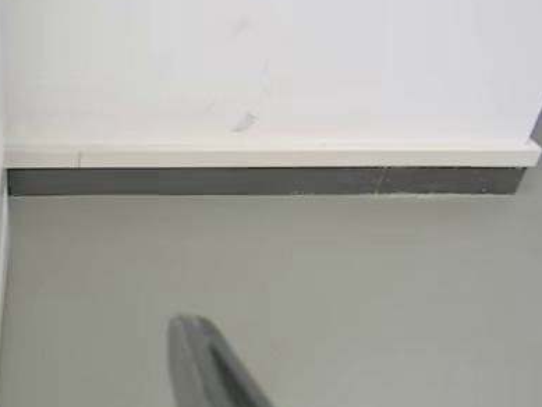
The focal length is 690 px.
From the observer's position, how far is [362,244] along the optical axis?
929 mm

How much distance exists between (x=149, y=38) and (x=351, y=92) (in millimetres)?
256

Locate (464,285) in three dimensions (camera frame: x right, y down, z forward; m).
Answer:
(0.210, 0.096, 0.896)

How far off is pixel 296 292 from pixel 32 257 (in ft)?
1.017

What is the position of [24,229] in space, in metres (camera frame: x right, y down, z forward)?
(-0.305, 0.025, 0.847)

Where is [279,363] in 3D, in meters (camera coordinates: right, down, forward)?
(0.010, 0.162, 0.738)

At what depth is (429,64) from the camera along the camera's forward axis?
36.91 inches

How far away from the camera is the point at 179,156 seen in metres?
0.919

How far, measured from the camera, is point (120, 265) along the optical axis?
0.818 m

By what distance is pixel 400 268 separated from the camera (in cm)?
90.3

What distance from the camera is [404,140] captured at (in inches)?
39.00

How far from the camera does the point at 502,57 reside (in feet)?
3.129

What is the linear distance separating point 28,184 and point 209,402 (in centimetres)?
87.0

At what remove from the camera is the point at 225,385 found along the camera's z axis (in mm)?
97

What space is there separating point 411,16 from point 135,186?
370 mm

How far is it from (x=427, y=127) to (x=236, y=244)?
0.281 metres

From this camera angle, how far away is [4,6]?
772mm
